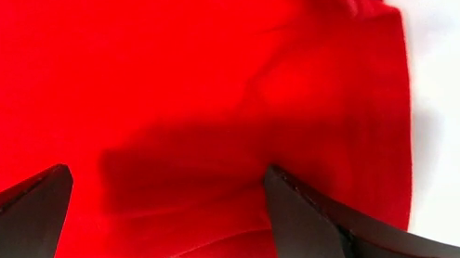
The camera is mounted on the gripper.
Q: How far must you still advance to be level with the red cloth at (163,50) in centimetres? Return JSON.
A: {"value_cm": 4.1}
